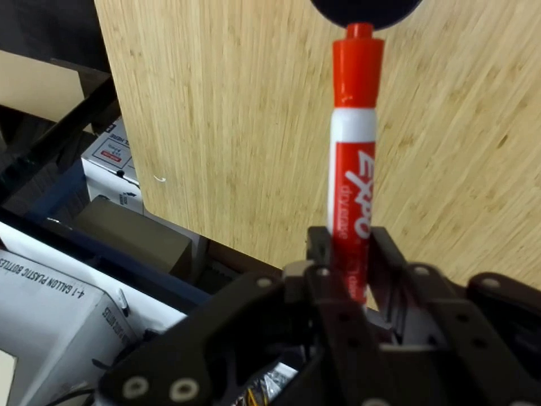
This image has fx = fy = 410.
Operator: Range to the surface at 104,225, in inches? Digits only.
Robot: 40.7
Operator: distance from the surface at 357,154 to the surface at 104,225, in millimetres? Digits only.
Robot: 996
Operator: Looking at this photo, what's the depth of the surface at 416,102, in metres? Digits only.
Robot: 0.449
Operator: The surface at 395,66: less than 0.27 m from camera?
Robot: Nope
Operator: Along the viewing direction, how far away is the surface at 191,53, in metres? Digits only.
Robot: 0.521
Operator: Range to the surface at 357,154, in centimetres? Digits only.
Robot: 14.4
